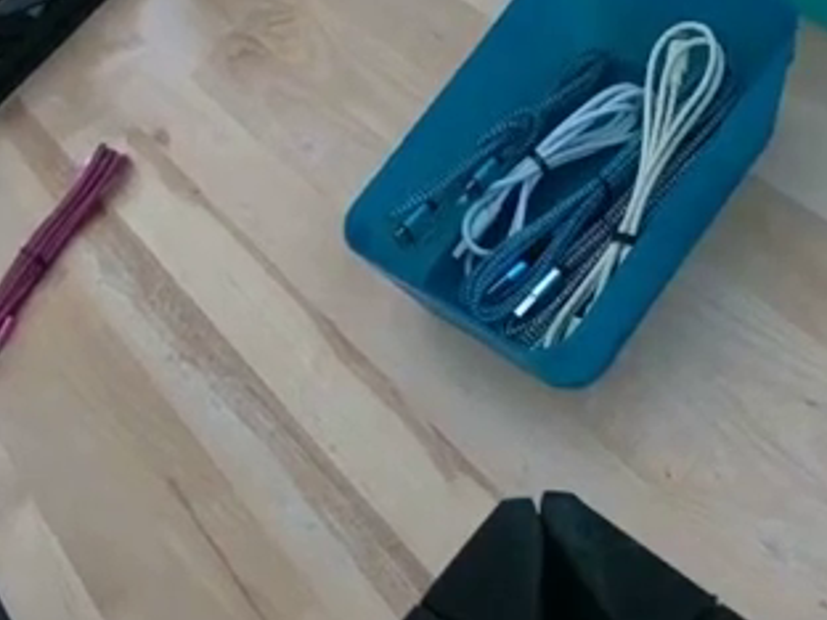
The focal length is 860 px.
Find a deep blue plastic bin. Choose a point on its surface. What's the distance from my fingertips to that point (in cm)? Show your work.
Where the fingertips would meet: pixel (528, 527), depth ≈ 10.9 cm
Deep blue plastic bin: pixel (600, 1), depth ≈ 43.1 cm
Ahead = object depth − fingertip depth = 43.1 − 10.9 = 32.2 cm
Right of the fingertips ≈ 6.8 cm
Down from the fingertips ≈ -20.9 cm
Straight-line distance = √(ahead² + right² + down²) = √(32.2² + 6.8² + (-20.9)²) = 39.0 cm
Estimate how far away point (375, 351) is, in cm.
43.9
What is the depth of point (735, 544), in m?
0.347
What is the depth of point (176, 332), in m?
0.490
